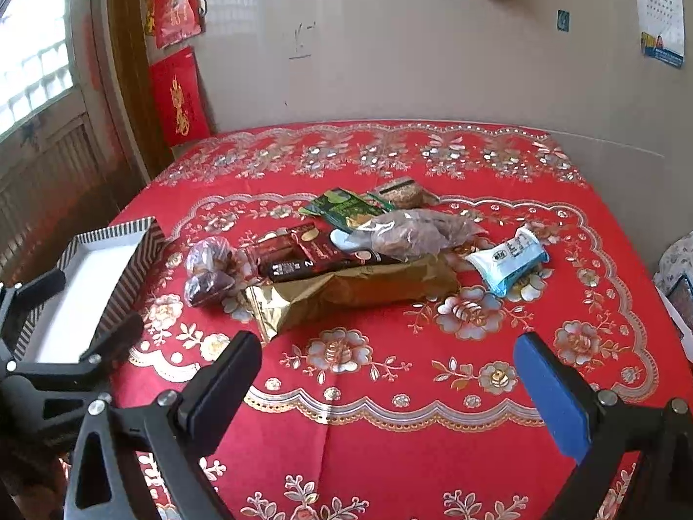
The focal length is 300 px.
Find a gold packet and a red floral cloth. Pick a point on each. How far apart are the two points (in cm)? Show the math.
Gold packet: at (281, 307), depth ≈ 21.5 cm
Red floral cloth: at (381, 428), depth ≈ 17.8 cm
Difference in the image plane ≈ 10.9 cm
Depth difference = 21.5 - 17.8 = 3.7 cm
Straight-line distance = sqrt(difference in the image plane^2 + depth difference^2) = sqrt(10.9^2 + 3.7^2) = 11.5 cm
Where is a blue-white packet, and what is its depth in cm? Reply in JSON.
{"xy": [503, 265], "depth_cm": 25.5}
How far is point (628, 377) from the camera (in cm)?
17.6
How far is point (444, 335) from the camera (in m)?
0.231
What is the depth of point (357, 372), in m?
0.210
